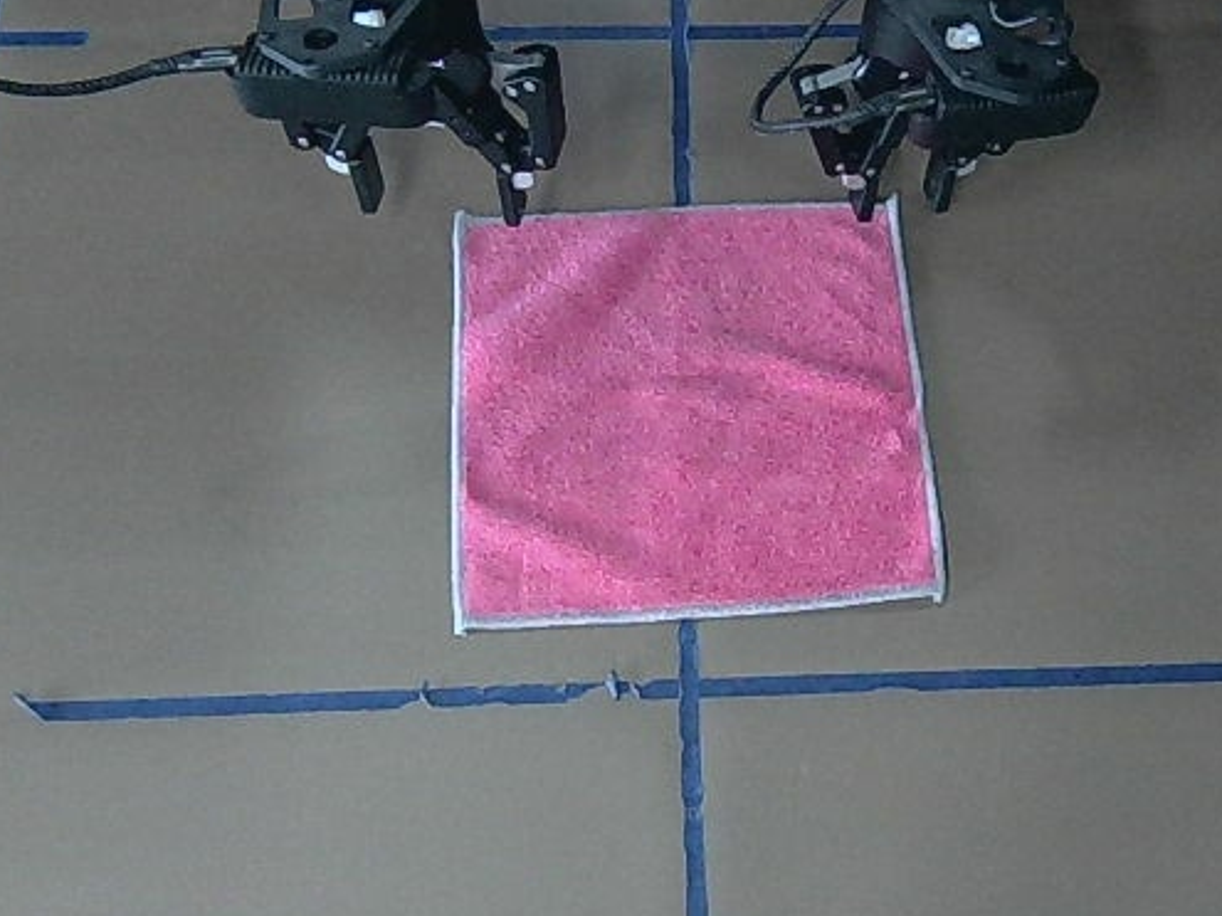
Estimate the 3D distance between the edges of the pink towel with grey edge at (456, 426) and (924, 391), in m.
0.245
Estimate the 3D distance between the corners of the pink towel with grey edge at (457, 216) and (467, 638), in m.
0.241
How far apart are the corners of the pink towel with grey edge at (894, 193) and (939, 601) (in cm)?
23.3
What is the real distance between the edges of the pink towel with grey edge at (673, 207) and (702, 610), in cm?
23.3
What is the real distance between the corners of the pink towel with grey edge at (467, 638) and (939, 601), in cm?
23.5
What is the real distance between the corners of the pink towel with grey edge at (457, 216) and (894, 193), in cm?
24.0
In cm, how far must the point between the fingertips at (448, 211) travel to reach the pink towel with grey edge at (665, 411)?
15.8
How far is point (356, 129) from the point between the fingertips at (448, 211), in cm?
7.6
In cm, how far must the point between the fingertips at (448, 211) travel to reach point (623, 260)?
9.6
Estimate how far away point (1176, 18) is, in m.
1.016
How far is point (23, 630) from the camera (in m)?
0.834
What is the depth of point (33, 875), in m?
0.782
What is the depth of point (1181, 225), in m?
0.962
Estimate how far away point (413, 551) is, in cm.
85.5
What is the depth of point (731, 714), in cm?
82.4
